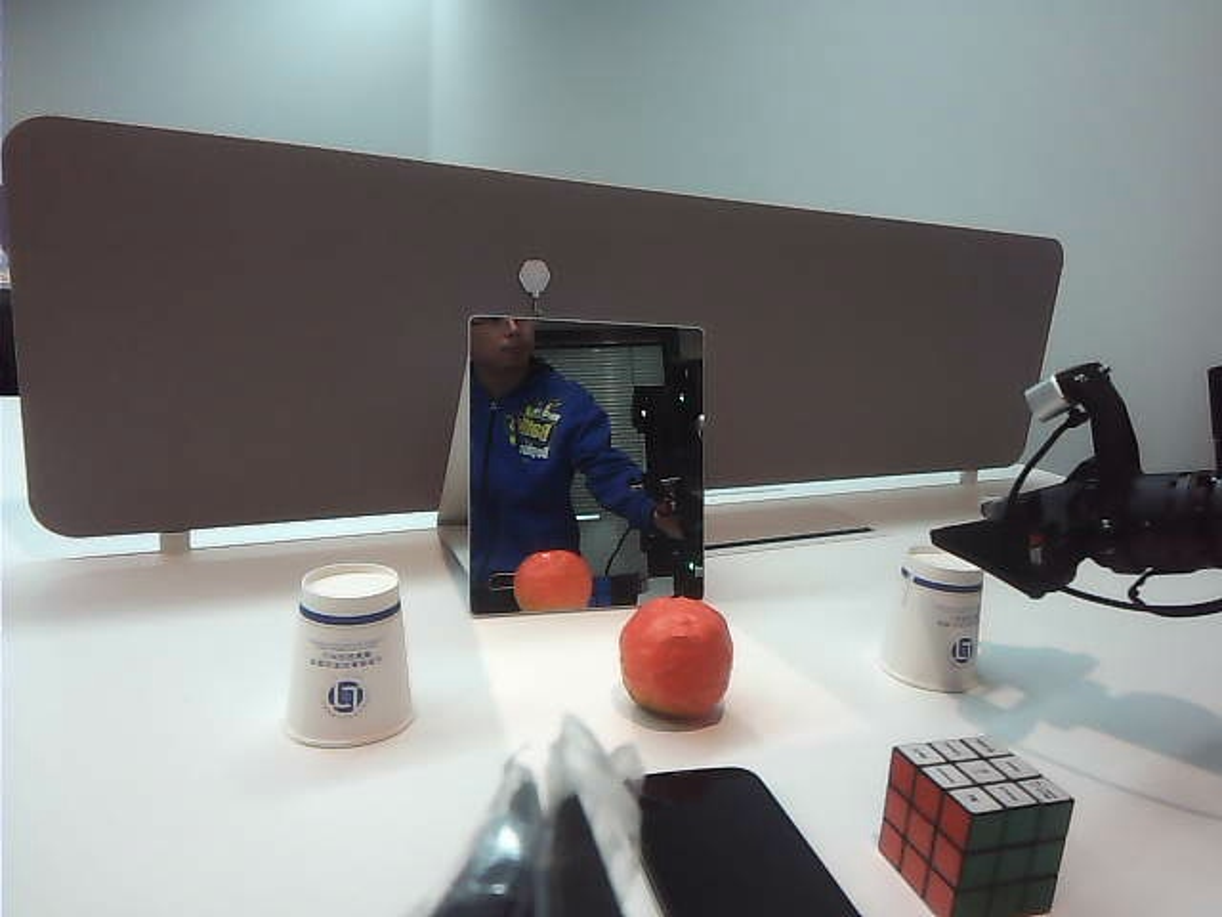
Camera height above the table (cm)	28.0
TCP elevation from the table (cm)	22.1
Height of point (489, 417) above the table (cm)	14.8
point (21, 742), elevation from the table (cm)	0.0
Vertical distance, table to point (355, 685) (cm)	3.7
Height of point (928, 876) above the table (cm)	1.7
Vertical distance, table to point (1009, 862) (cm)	3.4
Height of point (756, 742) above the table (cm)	0.0
